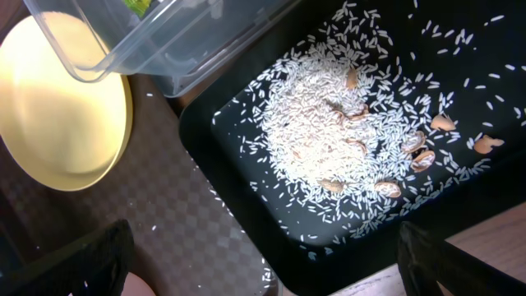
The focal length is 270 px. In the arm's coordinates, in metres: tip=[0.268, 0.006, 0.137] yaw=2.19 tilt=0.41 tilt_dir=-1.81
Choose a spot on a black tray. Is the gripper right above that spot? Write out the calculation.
Black tray: pixel (501, 206)
Where the gripper would land: (306, 168)
Gap right in the picture: about 0.126 m
Gap up in the picture: about -0.010 m
Picture right, in the arm's axes = (cos(yaw), sin(yaw)) = (cos(2.19), sin(2.19)) = (-0.580, 0.814)
Picture up, in the arm's axes = (-sin(yaw), cos(yaw)) = (-0.814, -0.580)
Move = gap right * picture right + gap up * picture up = 0.126 * (-0.580, 0.814) + (-0.010) * (-0.814, -0.580) = (-0.065, 0.108) m
Goal = tip + move = (0.268, 0.006) + (-0.065, 0.108) = (0.203, 0.114) m
Length of the move = sqrt((-0.065)^2 + 0.108^2) = 0.126 m
Lined up (within 0.02 m)? 0.126 >= 0.02, so no
